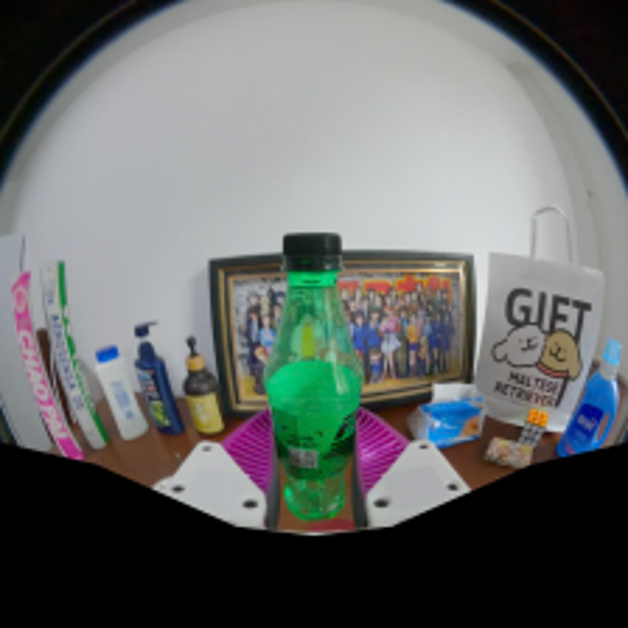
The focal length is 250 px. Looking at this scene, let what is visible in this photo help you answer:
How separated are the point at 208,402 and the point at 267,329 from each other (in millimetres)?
194

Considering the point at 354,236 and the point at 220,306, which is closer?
the point at 220,306

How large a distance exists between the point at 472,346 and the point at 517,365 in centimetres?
16.6

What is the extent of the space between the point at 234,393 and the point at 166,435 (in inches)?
7.59

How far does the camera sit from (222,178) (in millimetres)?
488

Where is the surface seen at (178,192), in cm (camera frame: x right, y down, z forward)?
(-33.7, -29.9, 48.2)

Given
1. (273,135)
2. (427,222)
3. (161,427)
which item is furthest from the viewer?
(427,222)

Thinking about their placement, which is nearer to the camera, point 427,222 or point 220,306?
point 220,306

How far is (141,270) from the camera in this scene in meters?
0.511

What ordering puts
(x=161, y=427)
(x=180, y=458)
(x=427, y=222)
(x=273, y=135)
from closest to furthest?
(x=180, y=458)
(x=161, y=427)
(x=273, y=135)
(x=427, y=222)

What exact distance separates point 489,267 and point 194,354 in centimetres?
60.4

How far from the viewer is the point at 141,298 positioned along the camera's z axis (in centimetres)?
52.4

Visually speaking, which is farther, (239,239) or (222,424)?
(239,239)

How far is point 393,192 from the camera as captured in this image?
53.0 cm

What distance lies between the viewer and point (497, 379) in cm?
39.6

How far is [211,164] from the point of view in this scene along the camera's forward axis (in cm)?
47.6

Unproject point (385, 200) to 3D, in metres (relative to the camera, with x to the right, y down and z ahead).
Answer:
(0.172, -0.272, 0.532)

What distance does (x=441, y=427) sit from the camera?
14.22 inches

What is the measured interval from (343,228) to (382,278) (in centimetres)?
14.6

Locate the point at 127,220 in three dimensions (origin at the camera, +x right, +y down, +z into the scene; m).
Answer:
(-0.506, -0.252, 0.478)

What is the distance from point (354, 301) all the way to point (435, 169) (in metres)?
0.443

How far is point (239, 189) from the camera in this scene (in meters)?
0.498

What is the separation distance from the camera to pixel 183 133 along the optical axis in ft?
1.451
